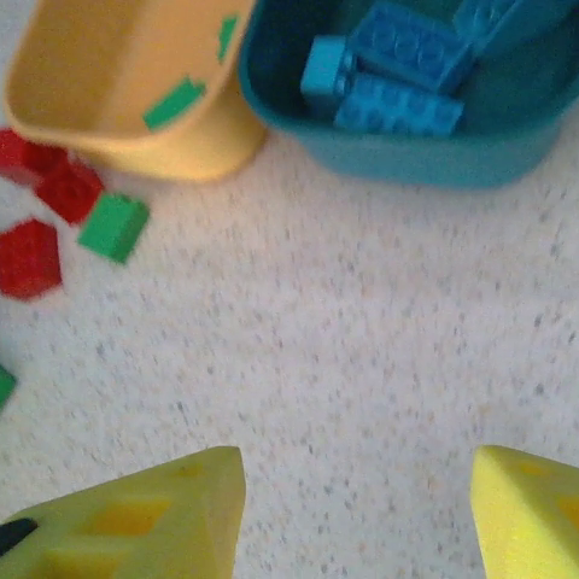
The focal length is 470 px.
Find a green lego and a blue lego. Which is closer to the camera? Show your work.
Green lego: at (115, 223), depth ≈ 29.6 cm
Blue lego: at (402, 45), depth ≈ 25.6 cm
Compare the depths: 25.6 < 29.6
Closer: blue lego
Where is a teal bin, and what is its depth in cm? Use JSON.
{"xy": [518, 93], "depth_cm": 24.8}
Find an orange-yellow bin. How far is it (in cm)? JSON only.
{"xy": [97, 60], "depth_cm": 33.0}
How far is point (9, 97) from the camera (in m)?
0.279
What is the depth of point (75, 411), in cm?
28.6
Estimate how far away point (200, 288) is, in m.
0.282
